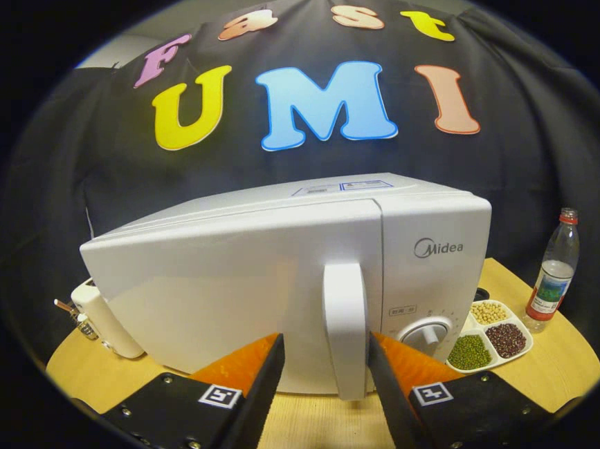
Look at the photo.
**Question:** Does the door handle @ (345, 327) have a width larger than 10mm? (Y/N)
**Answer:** Y

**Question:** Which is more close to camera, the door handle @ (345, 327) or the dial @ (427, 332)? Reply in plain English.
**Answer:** Of the dial @ (427, 332) and the door handle @ (345, 327), the one nearer the lens is the door handle.

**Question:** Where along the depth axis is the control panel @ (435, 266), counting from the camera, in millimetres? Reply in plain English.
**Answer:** The control panel @ (435, 266) sits 115mm from the camera.

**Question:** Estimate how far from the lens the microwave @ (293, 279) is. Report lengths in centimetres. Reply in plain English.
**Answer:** The microwave @ (293, 279) appears at a camera distance of 12.3cm.

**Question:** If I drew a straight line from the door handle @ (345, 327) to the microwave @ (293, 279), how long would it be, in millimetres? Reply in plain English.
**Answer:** The microwave @ (293, 279) lies at a distance from the door handle @ (345, 327) of about 42mm.

